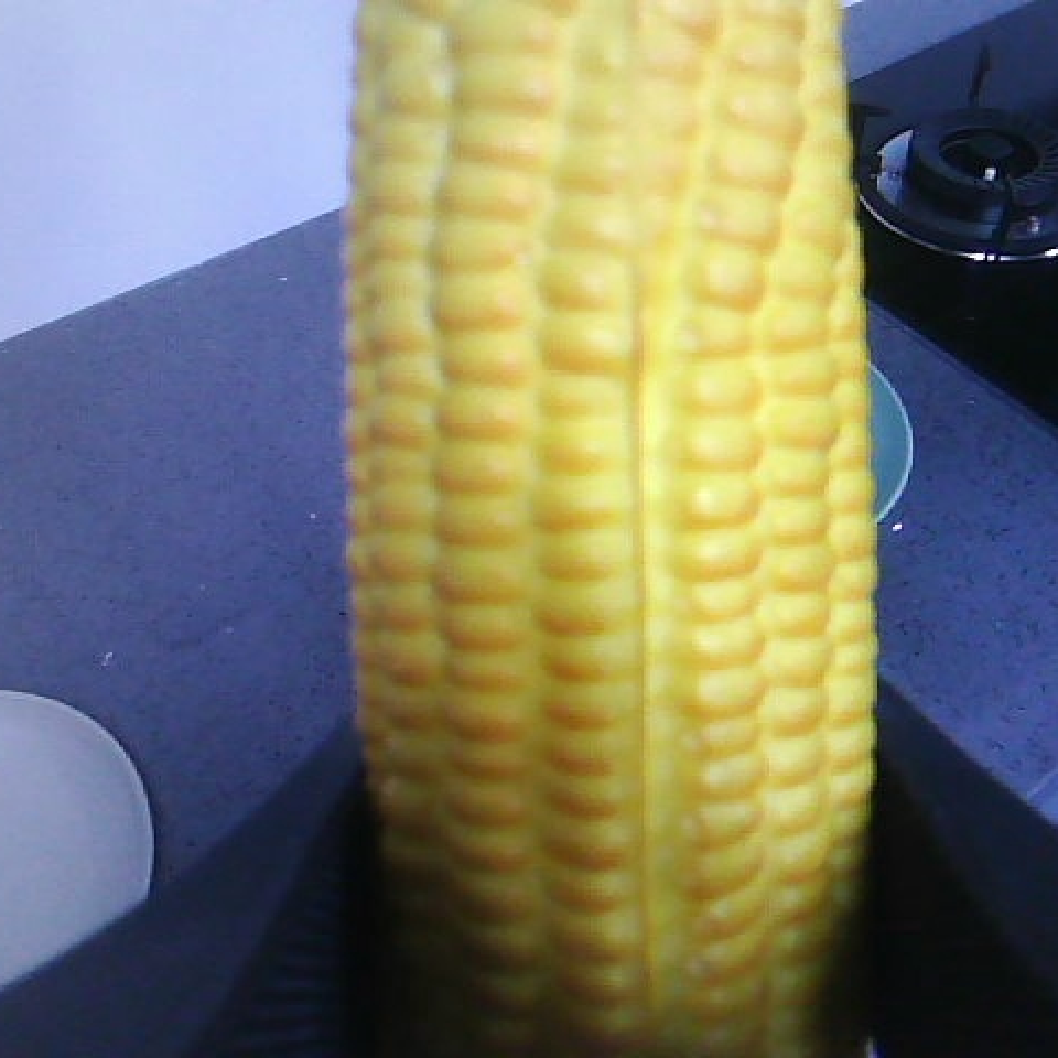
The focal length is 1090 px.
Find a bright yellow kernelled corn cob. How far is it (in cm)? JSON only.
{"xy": [611, 549], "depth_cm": 8.5}
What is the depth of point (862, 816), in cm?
9.8
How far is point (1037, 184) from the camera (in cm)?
71.6
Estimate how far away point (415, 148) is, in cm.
8.5
